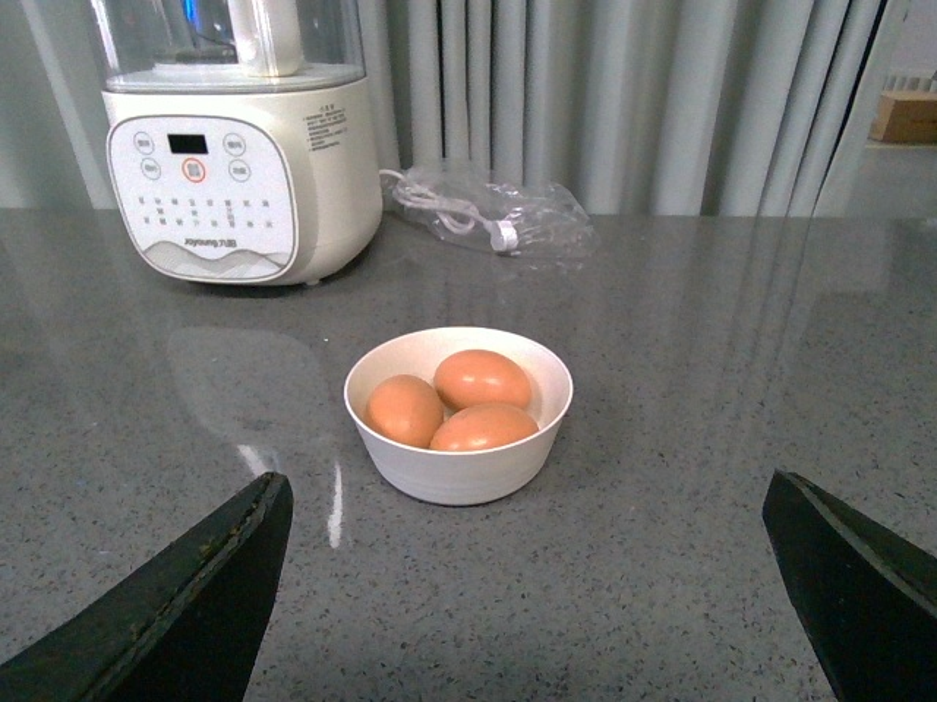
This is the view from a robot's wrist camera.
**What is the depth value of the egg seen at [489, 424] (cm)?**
27.9cm

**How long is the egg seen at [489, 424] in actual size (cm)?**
4.9cm

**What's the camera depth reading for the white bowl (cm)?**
27.0cm

